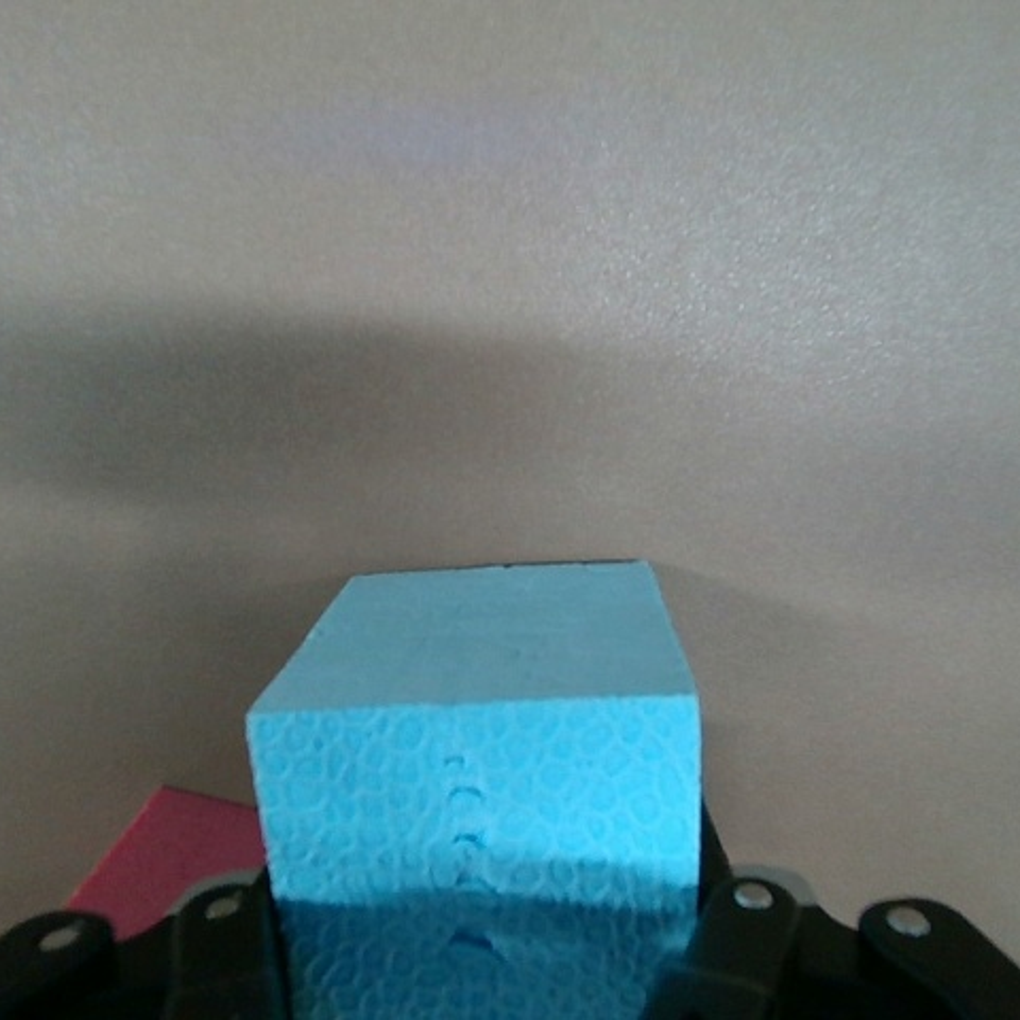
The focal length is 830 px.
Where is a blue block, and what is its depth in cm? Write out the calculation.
Location: (477, 738)
Edge pixels: (258, 791), (700, 791)
Size in pixels = 700 − 258 = 442 px
True size ≈ 5.9 cm
Depth = focal length × true size ÷ size in pixels = 830 × 5.9 ÷ 442 = 11.1 cm
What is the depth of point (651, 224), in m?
0.150
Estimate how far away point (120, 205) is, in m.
0.146
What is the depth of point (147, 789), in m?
0.171
